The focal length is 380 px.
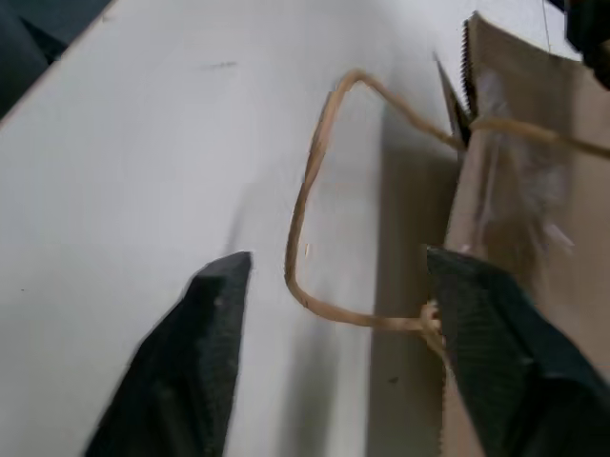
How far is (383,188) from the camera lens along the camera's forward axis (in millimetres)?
199

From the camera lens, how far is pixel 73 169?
0.116 m

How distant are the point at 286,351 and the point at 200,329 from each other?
0.073m

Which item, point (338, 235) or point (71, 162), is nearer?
point (71, 162)

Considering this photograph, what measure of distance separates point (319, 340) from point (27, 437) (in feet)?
0.302

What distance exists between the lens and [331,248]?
16.4 cm

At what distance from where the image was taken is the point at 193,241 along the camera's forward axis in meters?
0.131

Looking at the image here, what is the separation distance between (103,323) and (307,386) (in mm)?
72

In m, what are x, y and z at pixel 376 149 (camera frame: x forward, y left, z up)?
(0.205, -0.041, 0.043)

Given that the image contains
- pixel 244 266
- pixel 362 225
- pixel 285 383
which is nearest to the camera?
pixel 244 266

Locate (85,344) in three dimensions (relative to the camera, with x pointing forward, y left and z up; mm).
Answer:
(103, 60, -32)

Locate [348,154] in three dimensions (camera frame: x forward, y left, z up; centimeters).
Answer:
(19.1, -2.4, 3.8)

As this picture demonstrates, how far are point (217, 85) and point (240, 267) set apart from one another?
0.102 m

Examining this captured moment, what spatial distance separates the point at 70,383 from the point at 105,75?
102 millimetres

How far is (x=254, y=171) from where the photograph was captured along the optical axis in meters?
0.156

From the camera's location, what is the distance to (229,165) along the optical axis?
0.150m

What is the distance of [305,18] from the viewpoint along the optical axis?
0.207m

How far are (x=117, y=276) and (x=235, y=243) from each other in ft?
0.137

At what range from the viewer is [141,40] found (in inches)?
5.73

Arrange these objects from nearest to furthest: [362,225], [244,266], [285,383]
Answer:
1. [244,266]
2. [285,383]
3. [362,225]

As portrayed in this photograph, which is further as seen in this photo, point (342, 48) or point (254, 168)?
point (342, 48)

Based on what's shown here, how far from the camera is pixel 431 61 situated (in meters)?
0.278

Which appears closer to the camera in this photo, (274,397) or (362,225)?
(274,397)
